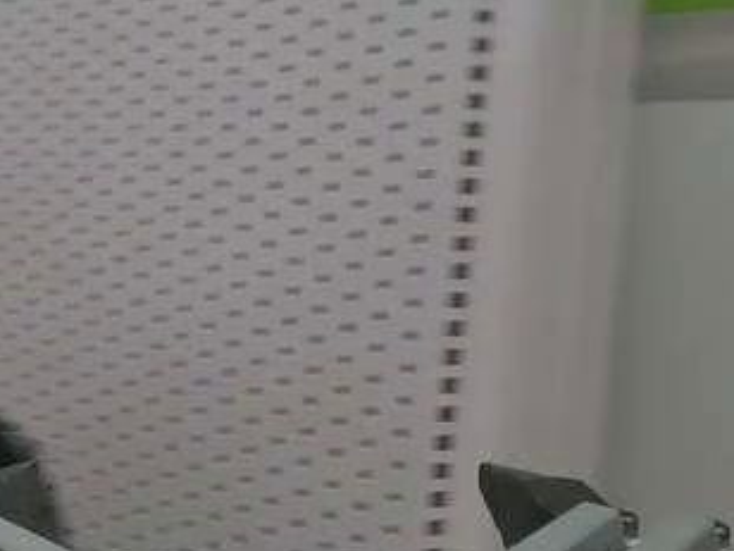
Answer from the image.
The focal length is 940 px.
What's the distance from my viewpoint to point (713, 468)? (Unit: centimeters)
80.1

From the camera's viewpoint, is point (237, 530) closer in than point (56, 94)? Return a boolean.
True

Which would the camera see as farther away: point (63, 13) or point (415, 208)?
point (63, 13)

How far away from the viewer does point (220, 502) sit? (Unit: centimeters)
55.6

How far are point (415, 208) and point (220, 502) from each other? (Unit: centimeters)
20.9

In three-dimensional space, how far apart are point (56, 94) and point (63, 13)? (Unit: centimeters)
5.8

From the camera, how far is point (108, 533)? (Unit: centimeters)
57.0

